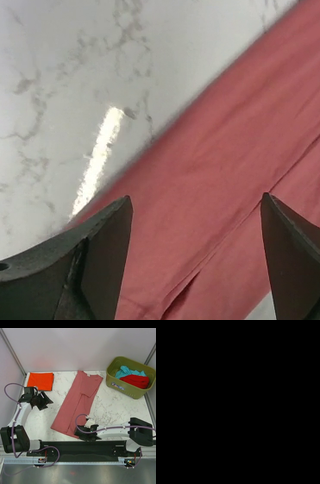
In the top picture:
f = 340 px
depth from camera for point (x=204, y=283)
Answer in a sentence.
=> Point (x=204, y=283) sits 0.351 metres from the camera.
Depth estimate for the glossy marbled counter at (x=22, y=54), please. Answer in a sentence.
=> The glossy marbled counter at (x=22, y=54) is at a depth of 0.214 metres.
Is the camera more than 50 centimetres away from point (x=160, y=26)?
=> No
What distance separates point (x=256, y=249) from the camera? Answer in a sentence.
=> Measured from the camera, point (x=256, y=249) is 0.362 metres away.
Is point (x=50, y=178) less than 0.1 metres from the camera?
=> No
